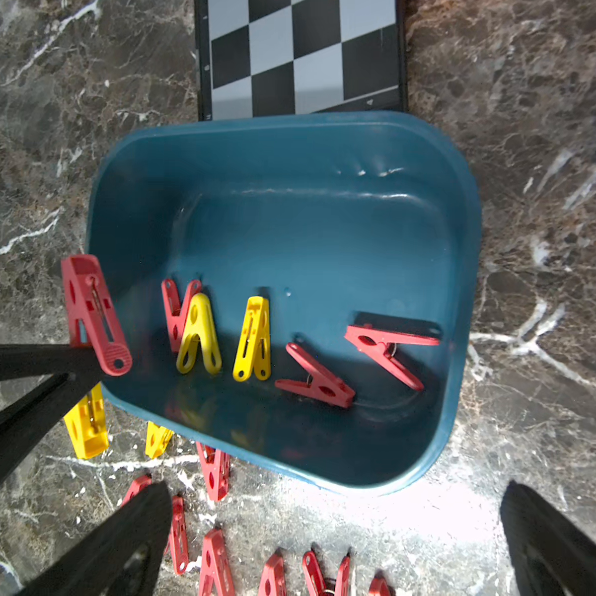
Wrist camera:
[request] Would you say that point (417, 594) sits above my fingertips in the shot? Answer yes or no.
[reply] No.
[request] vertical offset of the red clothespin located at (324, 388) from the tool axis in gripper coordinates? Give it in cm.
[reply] Down: 5.6 centimeters.
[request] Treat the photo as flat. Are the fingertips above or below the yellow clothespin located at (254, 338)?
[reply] Below.
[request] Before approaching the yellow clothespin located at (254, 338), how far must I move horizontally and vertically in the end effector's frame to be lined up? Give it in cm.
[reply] Left: 5.7 centimeters; down: 3.6 centimeters.
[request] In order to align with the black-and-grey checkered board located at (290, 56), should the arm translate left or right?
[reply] Left.
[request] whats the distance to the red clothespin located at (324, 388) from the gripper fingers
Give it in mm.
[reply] 126 millimeters.
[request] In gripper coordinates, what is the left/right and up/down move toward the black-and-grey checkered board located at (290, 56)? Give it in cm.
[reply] Left: 2.8 centimeters; up: 12.4 centimeters.
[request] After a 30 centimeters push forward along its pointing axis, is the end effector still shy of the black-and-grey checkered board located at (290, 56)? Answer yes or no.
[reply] No.
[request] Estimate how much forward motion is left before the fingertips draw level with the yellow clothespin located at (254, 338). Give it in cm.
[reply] 13.7 centimeters.
